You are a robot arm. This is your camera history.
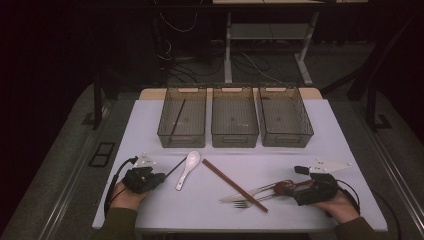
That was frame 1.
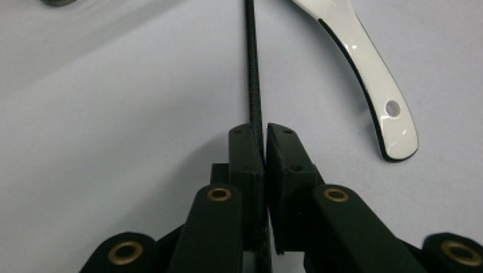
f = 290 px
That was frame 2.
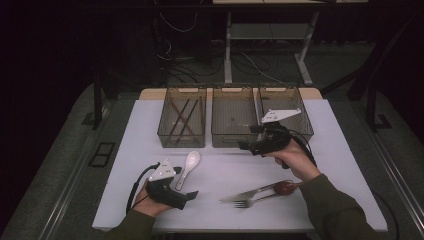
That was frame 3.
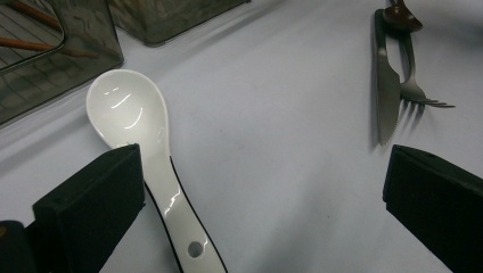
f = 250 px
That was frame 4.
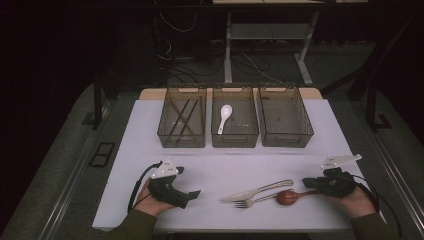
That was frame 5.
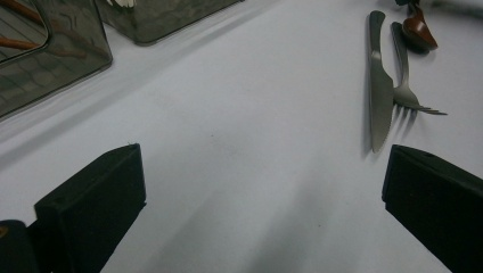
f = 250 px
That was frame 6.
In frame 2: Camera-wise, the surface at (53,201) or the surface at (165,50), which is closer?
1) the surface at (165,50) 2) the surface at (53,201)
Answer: 2
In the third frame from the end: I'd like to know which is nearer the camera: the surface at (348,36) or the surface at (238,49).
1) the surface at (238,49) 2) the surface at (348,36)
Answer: 1
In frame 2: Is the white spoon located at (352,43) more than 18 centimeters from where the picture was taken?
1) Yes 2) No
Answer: 2
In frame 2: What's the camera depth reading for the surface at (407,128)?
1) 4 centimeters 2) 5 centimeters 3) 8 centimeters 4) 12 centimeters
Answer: 4
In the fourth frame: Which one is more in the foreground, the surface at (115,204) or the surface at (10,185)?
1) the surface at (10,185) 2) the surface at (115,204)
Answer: 2
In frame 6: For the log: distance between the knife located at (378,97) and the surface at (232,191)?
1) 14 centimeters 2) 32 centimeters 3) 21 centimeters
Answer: 1
